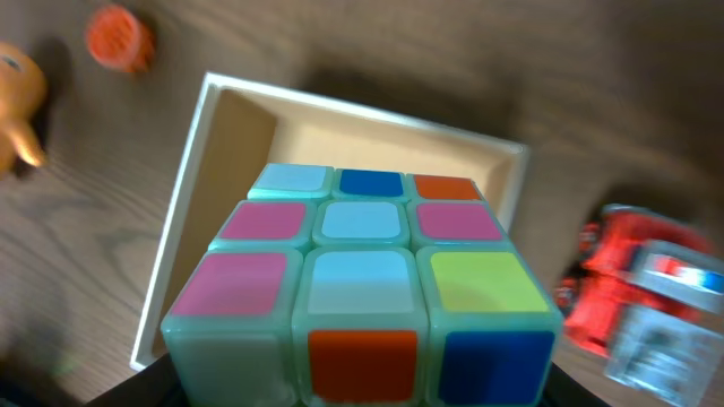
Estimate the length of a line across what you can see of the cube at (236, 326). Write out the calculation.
Physical size ≈ 1.9 cm
Edges: (162, 324), (289, 328)
Size in pixels = √((289 − 162)² + (328 − 324)²) = 127 px
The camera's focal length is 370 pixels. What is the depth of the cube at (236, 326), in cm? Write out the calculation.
Depth = focal length × physical size / size in pixels = 370 × 1.9 / 127 = 5.5 cm
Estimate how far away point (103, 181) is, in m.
0.35
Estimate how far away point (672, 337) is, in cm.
19.7
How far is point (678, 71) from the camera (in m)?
0.26
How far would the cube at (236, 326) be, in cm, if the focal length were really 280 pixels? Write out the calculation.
Depth = focal length × physical size / size in pixels = 280 × 1.9 / 127 = 4.2 cm
